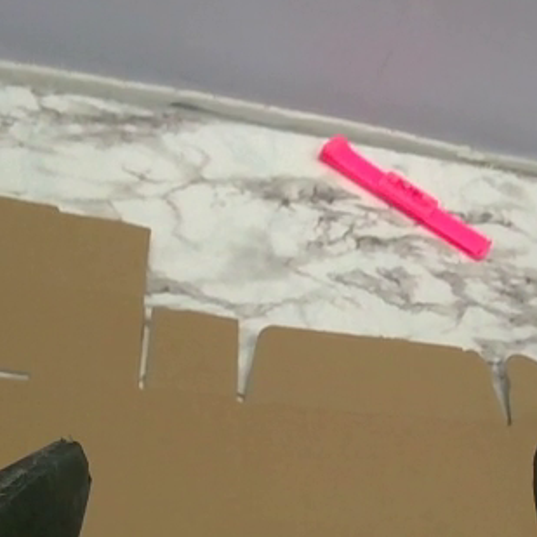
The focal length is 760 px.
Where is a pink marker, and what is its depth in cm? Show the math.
Pixel: (405, 197)
Edges: (323, 144), (489, 253)
Size in pixels = √((489 − 323)² + (253 − 144)²) = 199 px
Real size ≈ 16.3 cm
Distance from the camera = focal length × real size / size in pixels = 760 × 16.3 / 199 = 62.3 cm
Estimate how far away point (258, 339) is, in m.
0.490
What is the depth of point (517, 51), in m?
0.646
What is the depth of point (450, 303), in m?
0.569
